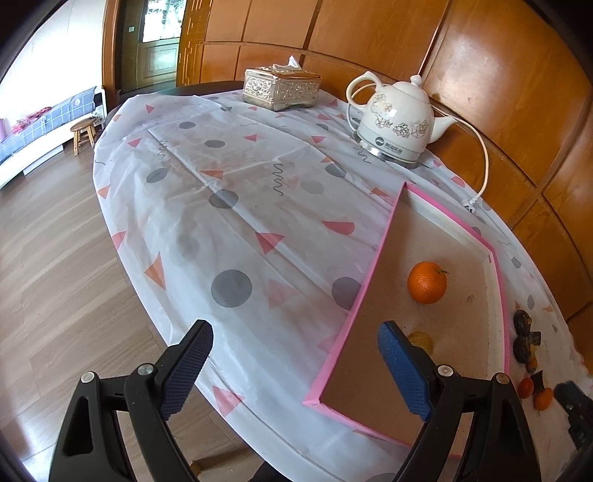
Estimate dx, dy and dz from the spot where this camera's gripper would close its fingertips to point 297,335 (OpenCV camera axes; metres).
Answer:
(0.002, 0.021, 0.026)

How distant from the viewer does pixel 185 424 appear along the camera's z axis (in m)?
0.513

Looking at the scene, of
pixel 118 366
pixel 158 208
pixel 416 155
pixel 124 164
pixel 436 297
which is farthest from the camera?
pixel 118 366

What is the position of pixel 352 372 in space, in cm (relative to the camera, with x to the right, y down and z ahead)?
(4.1, 8.2, 14.4)

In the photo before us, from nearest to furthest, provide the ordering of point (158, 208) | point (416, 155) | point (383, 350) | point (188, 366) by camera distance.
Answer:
point (188, 366) < point (383, 350) < point (158, 208) < point (416, 155)

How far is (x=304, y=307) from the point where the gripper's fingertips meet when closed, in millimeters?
41

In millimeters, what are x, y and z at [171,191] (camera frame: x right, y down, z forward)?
(-136, -73, 216)

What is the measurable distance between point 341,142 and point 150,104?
432 mm

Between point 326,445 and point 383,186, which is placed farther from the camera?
point 383,186

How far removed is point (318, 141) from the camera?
14.52 inches

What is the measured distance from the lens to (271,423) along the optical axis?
0.128 meters

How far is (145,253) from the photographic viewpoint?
186mm

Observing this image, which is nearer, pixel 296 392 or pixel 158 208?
pixel 296 392

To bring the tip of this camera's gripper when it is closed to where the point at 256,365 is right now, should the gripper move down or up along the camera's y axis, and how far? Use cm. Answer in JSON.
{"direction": "down", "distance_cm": 3.8}

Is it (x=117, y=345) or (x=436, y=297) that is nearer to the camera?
(x=436, y=297)

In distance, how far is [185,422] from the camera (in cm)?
51.6

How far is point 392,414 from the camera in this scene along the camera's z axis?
128 mm

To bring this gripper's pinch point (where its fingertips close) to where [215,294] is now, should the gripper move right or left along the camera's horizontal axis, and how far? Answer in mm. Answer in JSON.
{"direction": "left", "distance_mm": 60}

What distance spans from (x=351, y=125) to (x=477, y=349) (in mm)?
497

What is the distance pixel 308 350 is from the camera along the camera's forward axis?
5.96 inches

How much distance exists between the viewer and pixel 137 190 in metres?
0.216

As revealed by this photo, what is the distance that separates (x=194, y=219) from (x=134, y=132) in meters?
0.292

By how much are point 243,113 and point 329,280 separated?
409mm

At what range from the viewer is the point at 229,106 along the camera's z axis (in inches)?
16.29

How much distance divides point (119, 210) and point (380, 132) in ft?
1.468

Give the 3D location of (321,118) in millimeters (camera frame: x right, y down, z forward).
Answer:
(65, -332, 467)

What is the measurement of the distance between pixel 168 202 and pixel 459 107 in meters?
0.607
